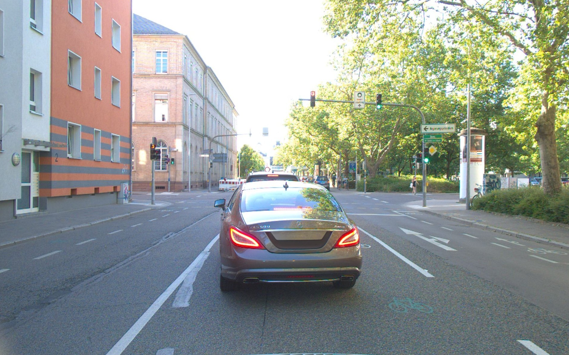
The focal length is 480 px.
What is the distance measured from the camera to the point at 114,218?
703 inches

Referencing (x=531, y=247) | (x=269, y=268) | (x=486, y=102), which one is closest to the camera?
(x=269, y=268)

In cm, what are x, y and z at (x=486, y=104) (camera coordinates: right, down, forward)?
(1991, -692, 4740)

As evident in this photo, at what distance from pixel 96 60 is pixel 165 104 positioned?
2253 centimetres

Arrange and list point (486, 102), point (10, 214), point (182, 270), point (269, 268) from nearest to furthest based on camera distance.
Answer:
point (269, 268)
point (182, 270)
point (10, 214)
point (486, 102)

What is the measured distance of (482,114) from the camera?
4733cm

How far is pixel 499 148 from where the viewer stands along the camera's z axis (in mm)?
51018

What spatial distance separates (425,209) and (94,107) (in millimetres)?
16117

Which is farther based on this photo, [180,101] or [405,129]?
[405,129]

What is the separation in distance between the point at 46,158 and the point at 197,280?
1329 cm

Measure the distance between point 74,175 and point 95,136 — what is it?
3.44m

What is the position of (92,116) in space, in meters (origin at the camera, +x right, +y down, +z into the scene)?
(-8.58, -2.60, 21.75)

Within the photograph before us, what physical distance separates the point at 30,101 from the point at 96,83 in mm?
6489

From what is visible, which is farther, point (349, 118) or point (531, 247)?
point (349, 118)

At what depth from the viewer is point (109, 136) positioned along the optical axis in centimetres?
2382

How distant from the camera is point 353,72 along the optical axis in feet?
163

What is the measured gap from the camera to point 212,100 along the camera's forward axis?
62623 mm

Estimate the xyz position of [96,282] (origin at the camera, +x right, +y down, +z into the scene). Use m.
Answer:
(-2.81, 1.50, 7.30)

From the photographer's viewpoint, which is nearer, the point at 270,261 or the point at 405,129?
the point at 270,261

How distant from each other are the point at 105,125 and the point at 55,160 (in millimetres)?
5480

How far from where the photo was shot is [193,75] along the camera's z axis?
49943 mm

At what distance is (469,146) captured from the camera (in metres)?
28.1

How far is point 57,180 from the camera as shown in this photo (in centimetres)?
1838
